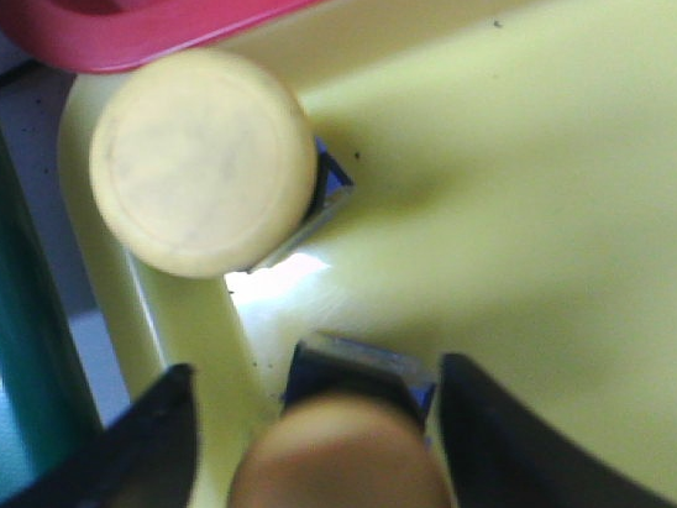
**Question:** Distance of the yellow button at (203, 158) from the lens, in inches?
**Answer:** 3.9 in

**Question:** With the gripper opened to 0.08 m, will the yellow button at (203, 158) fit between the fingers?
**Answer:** yep

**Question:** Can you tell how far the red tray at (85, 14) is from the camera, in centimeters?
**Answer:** 15.1 cm

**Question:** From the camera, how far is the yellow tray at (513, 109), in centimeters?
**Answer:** 17.0 cm

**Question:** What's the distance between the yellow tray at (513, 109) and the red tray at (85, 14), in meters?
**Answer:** 0.115 m

